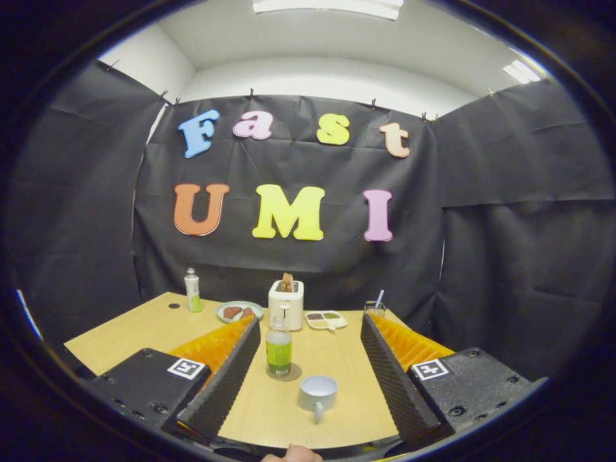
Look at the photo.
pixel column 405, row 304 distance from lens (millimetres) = 992
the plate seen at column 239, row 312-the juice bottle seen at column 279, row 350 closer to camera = juice bottle
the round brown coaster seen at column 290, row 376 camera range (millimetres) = 397
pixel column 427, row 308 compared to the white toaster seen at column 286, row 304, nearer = white toaster seen at column 286, row 304
